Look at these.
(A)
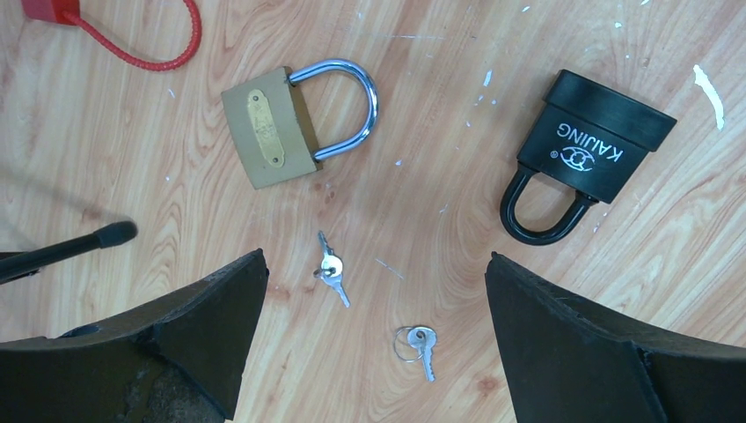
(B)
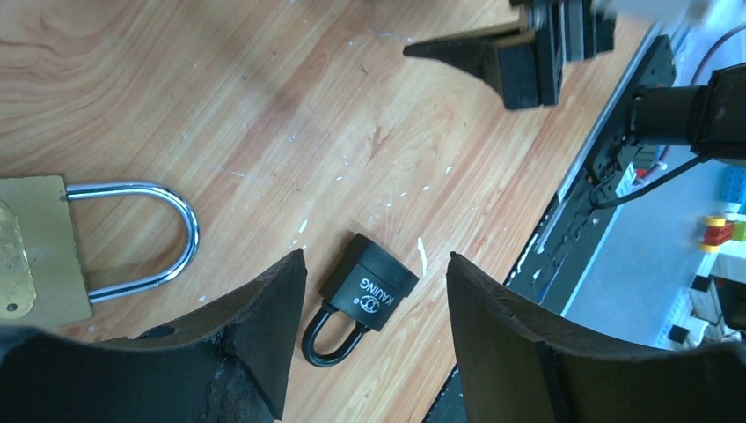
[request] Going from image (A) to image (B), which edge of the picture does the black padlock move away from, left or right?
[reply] right
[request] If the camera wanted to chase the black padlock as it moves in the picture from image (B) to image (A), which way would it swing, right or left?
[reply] right
